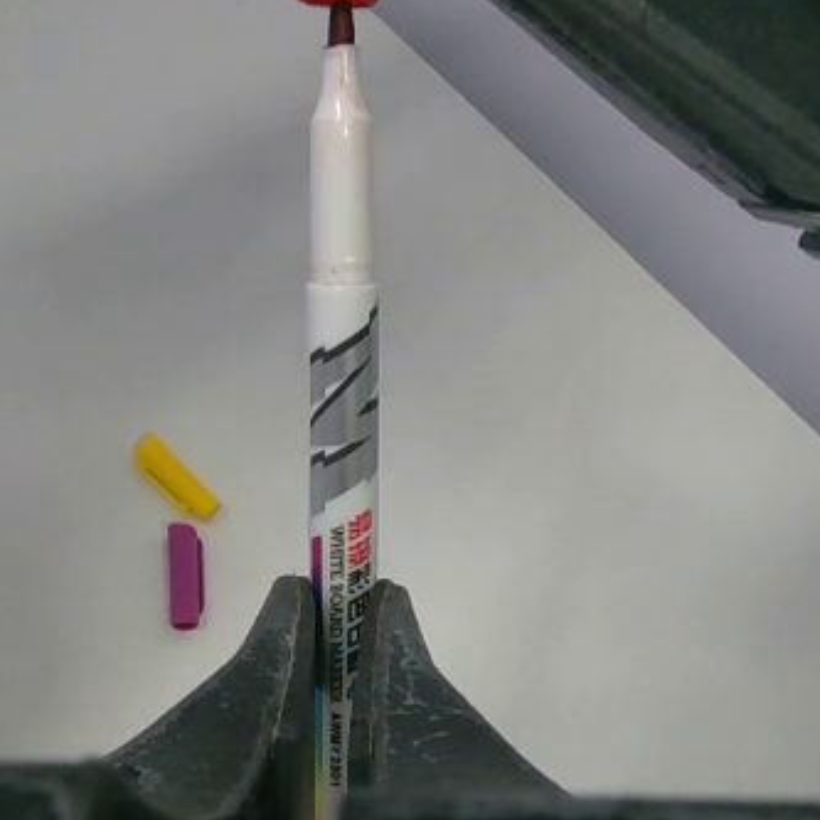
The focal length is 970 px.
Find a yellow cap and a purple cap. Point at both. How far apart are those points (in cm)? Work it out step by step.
Yellow cap: at (156, 461), depth ≈ 39.2 cm
Purple cap: at (188, 599), depth ≈ 36.8 cm
Offset in the image plane ≈ 5.6 cm
Depth offset = 39.2 - 36.8 = 2.4 cm
Total distance = √(offset in the image plane² + depth offset²) = √(5.6² + 2.4²) = 6.1 cm
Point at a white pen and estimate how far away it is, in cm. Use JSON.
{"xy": [341, 291], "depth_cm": 12.3}
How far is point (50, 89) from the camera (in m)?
0.481
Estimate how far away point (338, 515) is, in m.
0.130
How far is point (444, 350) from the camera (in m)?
0.499
